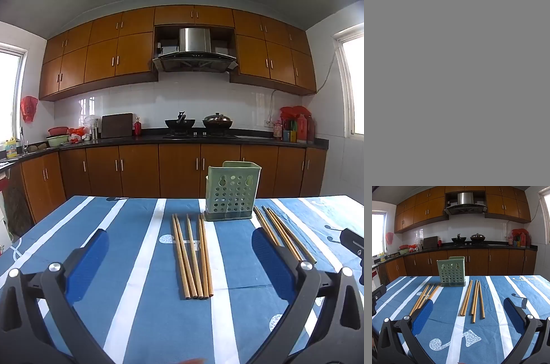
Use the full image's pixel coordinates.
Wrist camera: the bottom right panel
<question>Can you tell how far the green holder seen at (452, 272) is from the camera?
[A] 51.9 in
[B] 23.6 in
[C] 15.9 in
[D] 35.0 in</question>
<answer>C</answer>
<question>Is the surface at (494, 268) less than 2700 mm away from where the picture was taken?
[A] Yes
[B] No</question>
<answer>A</answer>
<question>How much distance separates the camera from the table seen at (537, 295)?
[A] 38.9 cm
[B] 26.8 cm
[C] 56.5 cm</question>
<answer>B</answer>
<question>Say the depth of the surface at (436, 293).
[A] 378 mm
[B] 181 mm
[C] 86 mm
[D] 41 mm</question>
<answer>A</answer>
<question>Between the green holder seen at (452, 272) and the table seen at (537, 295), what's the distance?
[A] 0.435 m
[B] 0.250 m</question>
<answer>A</answer>
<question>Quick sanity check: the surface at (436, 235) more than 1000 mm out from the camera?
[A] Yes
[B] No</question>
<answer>A</answer>
